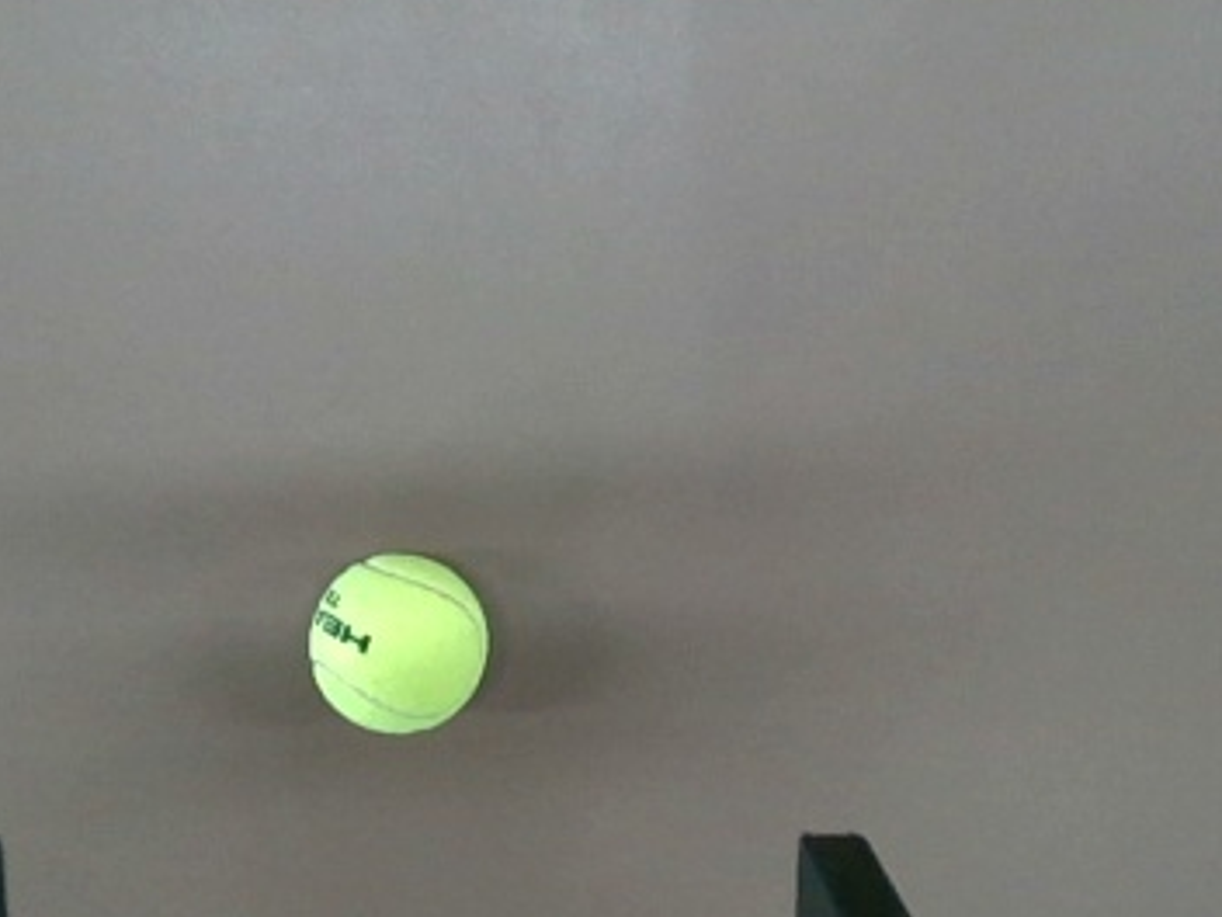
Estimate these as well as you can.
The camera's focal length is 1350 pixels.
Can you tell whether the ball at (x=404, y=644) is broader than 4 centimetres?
Yes
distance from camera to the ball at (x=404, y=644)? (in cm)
47.3
